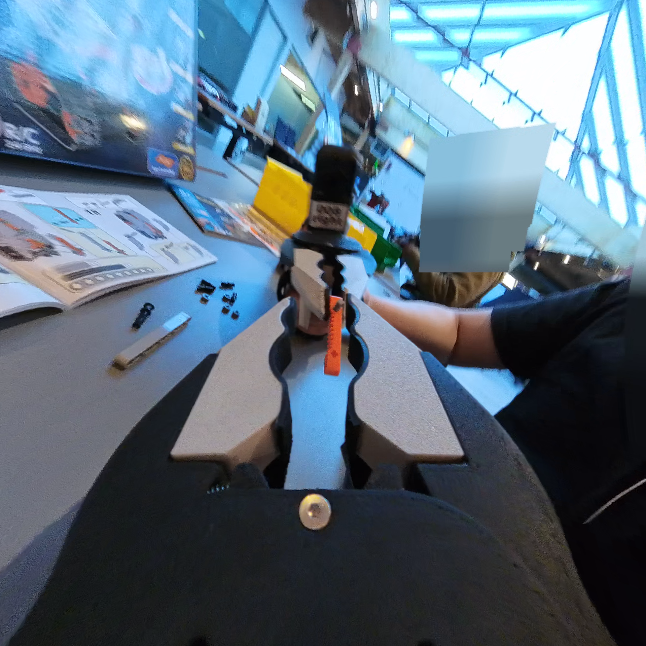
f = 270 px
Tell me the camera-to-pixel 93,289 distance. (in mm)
184
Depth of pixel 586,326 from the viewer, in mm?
326
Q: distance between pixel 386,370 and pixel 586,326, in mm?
381
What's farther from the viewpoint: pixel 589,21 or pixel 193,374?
pixel 589,21
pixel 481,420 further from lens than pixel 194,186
no
